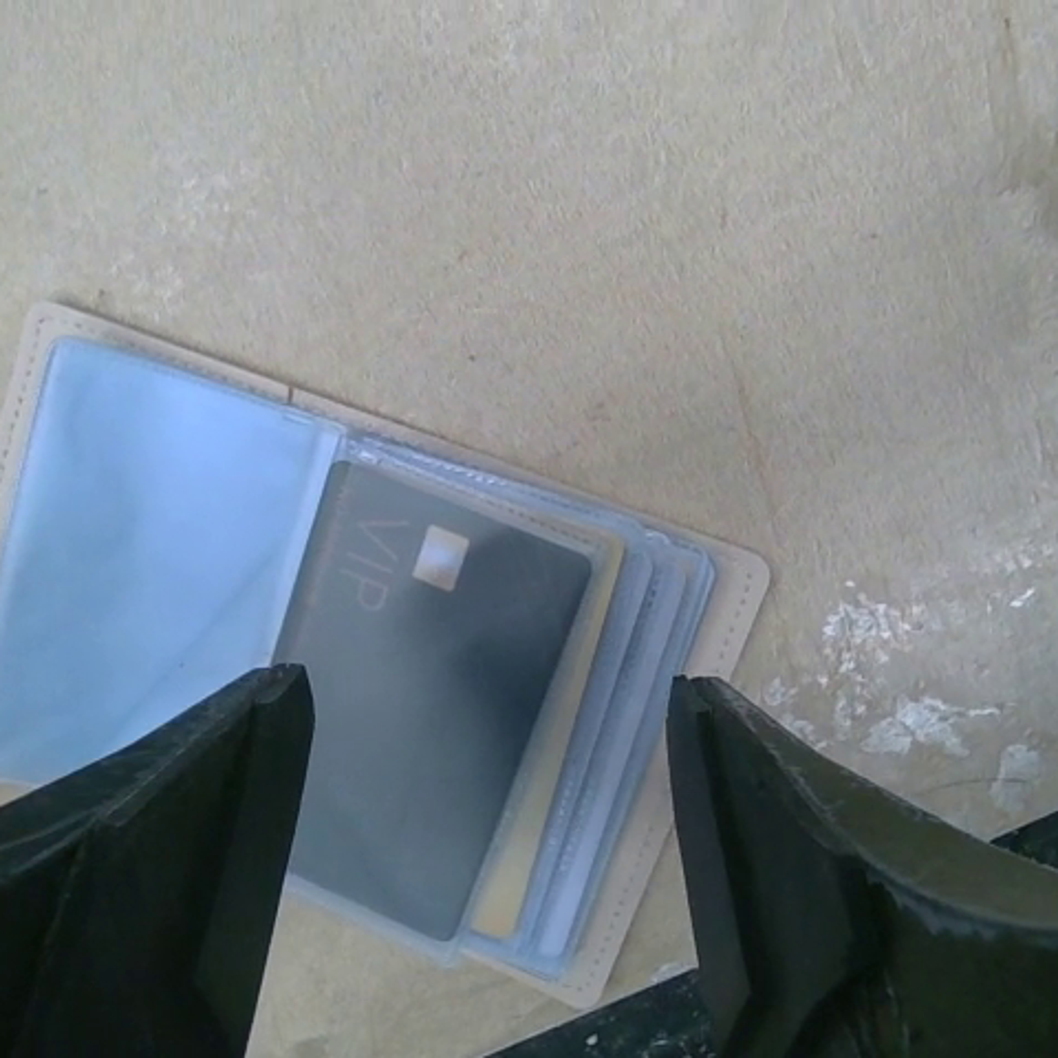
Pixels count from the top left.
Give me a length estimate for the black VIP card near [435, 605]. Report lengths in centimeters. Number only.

8.4

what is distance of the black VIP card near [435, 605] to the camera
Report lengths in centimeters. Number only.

18.4

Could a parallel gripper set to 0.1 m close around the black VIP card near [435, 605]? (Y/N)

Y

